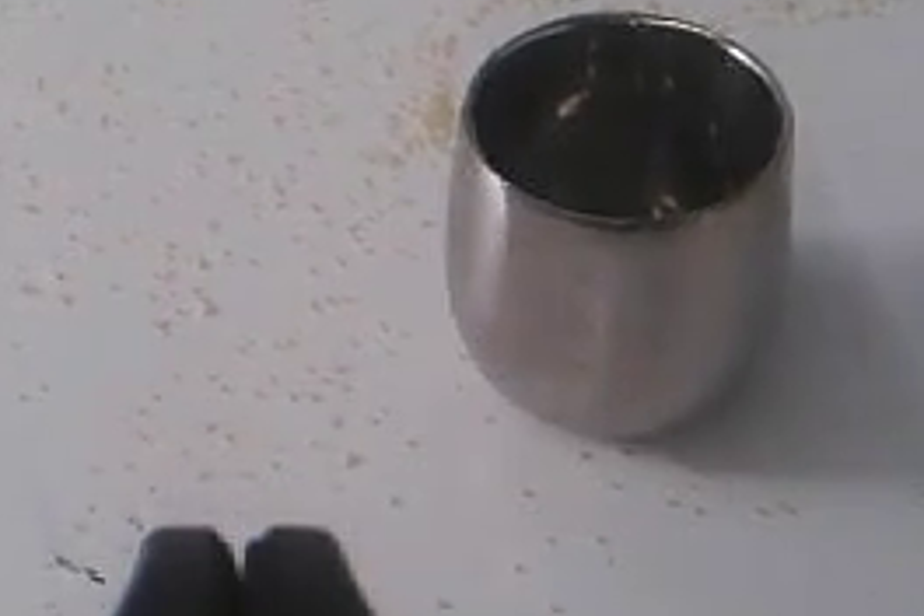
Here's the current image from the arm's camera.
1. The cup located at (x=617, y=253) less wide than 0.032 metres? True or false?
false
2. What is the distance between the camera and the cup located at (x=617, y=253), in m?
Roughly 0.342 metres.
